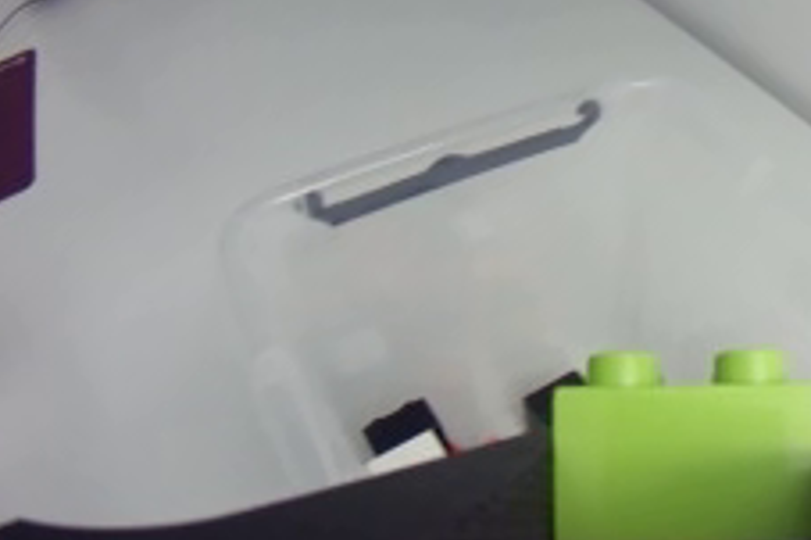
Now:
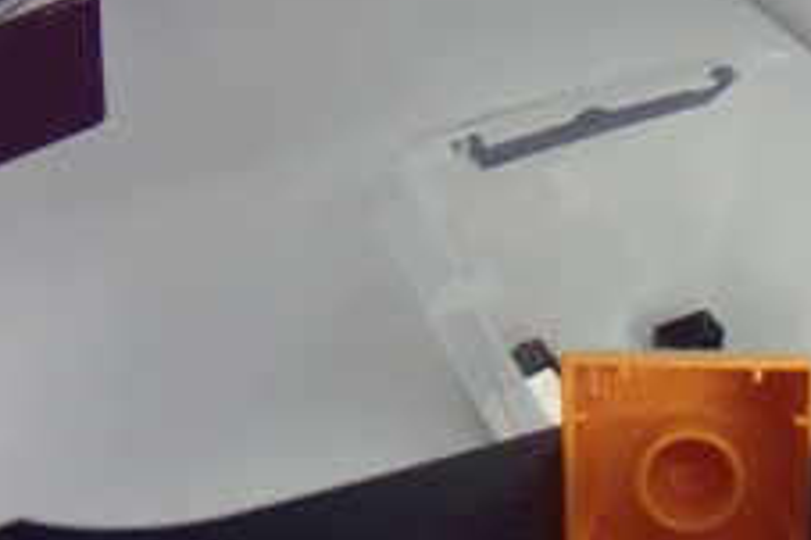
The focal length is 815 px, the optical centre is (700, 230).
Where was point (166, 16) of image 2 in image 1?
[98, 73]
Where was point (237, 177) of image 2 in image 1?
[153, 236]
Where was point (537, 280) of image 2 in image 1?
[411, 338]
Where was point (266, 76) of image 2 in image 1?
[186, 132]
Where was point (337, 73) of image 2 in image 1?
[255, 125]
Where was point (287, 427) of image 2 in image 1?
[192, 492]
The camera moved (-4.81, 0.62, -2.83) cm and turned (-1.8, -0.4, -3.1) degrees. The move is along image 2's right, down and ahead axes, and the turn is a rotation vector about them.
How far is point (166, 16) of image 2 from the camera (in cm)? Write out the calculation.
Same point in image 1: (98, 73)
Lens distortion: too large to triangulate
Depth ≈ 60.3 cm
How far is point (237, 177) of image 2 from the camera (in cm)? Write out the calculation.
Same point in image 1: (153, 236)
Lens distortion: too large to triangulate
Depth ≈ 48.5 cm
